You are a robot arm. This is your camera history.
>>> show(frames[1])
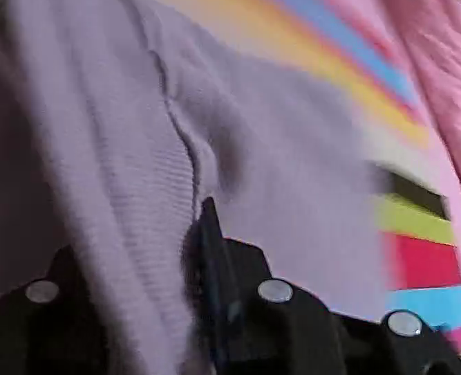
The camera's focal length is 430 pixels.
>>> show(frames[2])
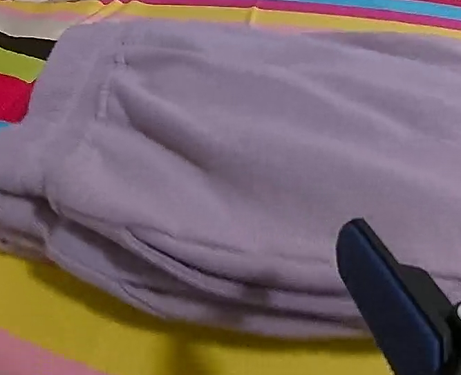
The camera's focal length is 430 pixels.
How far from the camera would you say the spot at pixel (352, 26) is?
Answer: 429 millimeters.
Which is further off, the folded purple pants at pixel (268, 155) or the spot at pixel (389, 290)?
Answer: The folded purple pants at pixel (268, 155).
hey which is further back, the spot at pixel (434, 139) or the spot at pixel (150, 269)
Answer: The spot at pixel (434, 139).
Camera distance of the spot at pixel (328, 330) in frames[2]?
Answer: 152 millimeters.
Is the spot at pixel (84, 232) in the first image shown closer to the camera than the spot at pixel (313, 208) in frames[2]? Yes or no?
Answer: Yes.
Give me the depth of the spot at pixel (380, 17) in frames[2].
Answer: 451 millimeters.
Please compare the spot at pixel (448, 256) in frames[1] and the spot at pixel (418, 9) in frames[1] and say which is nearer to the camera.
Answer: The spot at pixel (448, 256) in frames[1].
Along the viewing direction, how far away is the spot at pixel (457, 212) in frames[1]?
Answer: 1007 millimeters.
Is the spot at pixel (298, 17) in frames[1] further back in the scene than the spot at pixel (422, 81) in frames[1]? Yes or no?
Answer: No.
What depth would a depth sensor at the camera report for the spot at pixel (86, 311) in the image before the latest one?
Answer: 81 millimeters.
